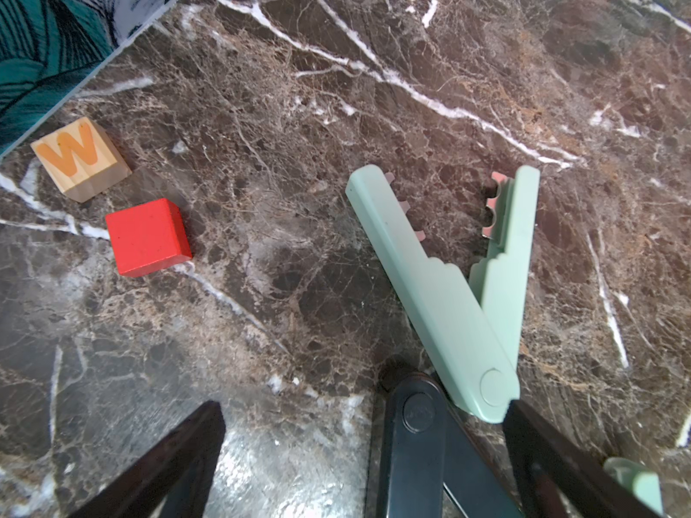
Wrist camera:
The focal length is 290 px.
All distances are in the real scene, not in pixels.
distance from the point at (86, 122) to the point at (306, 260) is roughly 13 cm
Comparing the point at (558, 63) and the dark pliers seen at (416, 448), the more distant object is the point at (558, 63).
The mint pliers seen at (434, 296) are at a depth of 15 cm.
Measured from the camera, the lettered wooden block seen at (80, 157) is 16 cm away.
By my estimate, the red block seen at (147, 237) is 15 cm from the camera.
